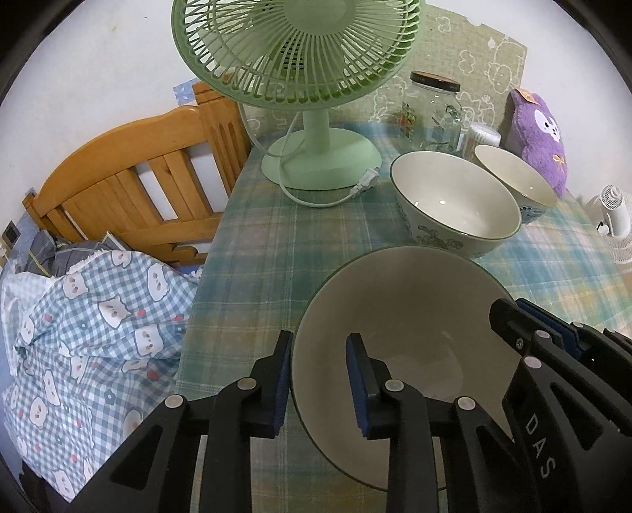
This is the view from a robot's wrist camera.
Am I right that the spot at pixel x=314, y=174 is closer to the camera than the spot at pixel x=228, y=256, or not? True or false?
False.
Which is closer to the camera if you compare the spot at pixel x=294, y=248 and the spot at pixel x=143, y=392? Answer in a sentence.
In the comparison between the spot at pixel x=294, y=248 and the spot at pixel x=143, y=392, the closer to the camera is the spot at pixel x=294, y=248.
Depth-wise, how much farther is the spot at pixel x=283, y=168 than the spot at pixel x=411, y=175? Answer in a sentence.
Relative to the spot at pixel x=411, y=175, the spot at pixel x=283, y=168 is further back by 8.7 centimetres.
